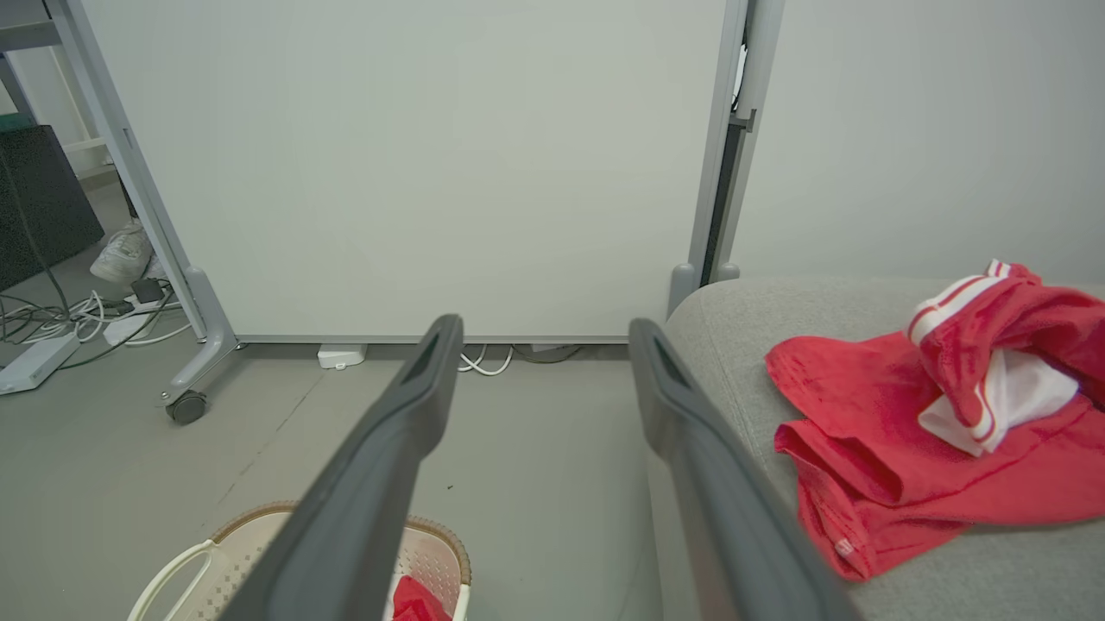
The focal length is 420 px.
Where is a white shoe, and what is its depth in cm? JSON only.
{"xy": [124, 257], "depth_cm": 115.0}
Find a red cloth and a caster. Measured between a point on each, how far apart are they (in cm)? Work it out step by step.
Red cloth: at (895, 490), depth ≈ 21.0 cm
Caster: at (186, 410), depth ≈ 76.4 cm
Offset in the image plane ≈ 86.5 cm
Depth offset = 76.4 − 21.0 = 55.4 cm
Straight-line distance = √(offset in the image plane² + depth offset²) = √(86.5² + 55.4²) = 102.7 cm
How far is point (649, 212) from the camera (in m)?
0.710
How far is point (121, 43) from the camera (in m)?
0.602
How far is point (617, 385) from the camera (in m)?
0.835
